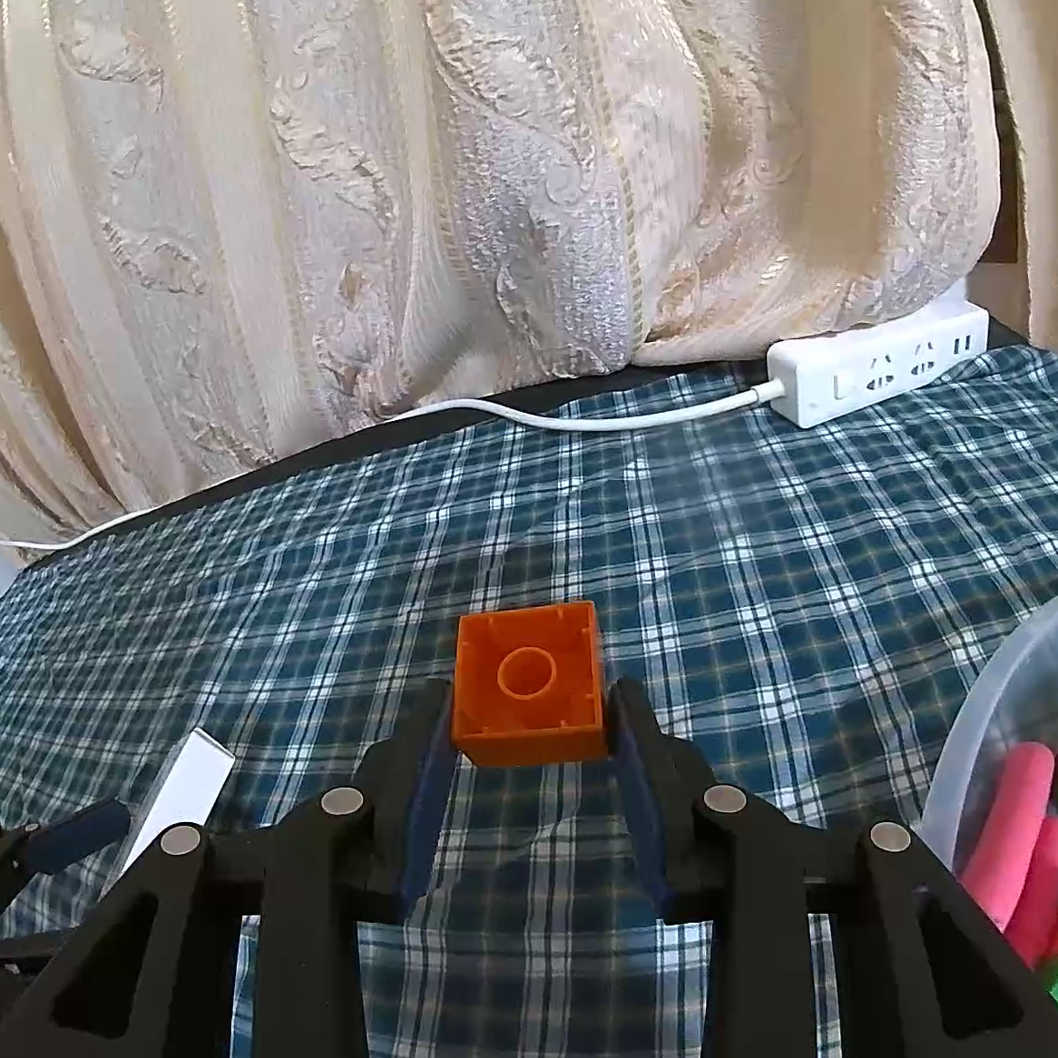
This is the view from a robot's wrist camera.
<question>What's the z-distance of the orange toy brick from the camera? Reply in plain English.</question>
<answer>0.108 meters or so.</answer>
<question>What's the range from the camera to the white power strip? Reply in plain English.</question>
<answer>It's 0.278 meters away.</answer>
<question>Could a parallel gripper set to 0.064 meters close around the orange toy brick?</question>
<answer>Yes.</answer>
